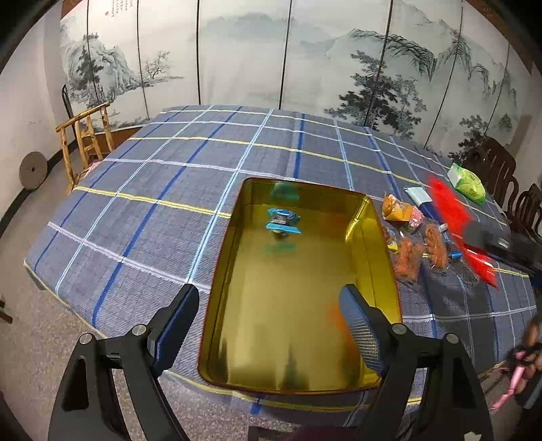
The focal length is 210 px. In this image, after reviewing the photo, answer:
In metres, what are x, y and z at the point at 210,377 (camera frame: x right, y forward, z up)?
(-0.056, 0.154, -0.136)

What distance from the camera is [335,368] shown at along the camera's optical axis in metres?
0.168

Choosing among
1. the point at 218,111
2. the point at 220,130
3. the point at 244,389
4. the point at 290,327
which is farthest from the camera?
the point at 218,111

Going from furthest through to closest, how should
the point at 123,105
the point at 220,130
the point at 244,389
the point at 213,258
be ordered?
the point at 123,105 → the point at 220,130 → the point at 213,258 → the point at 244,389

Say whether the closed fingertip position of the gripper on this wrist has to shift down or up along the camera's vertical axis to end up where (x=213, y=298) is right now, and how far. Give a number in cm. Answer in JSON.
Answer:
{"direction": "down", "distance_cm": 2.8}

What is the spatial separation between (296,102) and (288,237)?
1046 mm

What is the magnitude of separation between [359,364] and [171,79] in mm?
1531

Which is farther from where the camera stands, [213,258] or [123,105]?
[123,105]

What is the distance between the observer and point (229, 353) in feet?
0.572

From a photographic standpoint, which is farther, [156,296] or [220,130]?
[220,130]

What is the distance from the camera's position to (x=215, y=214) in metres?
0.288

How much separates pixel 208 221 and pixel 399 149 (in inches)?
23.79

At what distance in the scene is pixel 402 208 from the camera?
0.283 metres

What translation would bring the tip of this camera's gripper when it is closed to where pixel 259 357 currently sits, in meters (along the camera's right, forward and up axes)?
(-0.010, 0.044, -0.087)

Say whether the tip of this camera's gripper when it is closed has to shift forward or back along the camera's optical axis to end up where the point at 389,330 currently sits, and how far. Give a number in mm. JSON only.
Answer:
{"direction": "back", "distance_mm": 60}

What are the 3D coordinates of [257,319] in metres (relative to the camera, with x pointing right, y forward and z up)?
(-0.012, 0.200, -0.090)

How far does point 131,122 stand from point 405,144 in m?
1.793

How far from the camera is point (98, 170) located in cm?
35.8

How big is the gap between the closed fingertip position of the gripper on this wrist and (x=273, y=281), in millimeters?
101

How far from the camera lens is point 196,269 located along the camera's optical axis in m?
0.231

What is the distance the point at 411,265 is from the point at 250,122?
1.663ft

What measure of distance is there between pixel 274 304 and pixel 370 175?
336 millimetres

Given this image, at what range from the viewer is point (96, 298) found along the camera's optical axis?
185mm

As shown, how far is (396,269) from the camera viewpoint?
23.9 centimetres

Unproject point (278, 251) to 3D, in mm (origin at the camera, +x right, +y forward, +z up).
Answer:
(11, 255, -25)

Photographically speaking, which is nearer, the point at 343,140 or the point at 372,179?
the point at 372,179

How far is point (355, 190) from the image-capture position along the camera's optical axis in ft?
1.157
